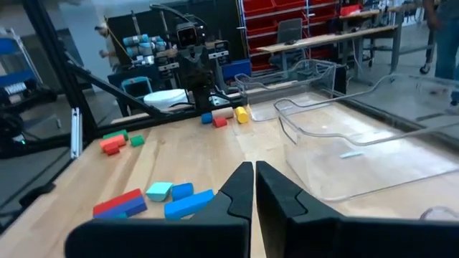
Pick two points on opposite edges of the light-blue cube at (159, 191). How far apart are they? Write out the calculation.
Real span ≈ 3.3 cm
Edges: (159, 182), (159, 201)
Span in the image = 201 − 182 = 19 px
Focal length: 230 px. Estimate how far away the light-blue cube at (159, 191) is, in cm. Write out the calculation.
Depth = focal length × real span ÷ span in the image = 230 × 3.3 ÷ 19 = 39.9 cm
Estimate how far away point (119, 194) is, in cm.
41.9
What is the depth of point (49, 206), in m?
0.42
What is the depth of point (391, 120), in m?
0.47
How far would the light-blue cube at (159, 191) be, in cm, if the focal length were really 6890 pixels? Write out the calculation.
Depth = focal length × real span ÷ span in the image = 6890 × 3.3 ÷ 19 = 1196.7 cm
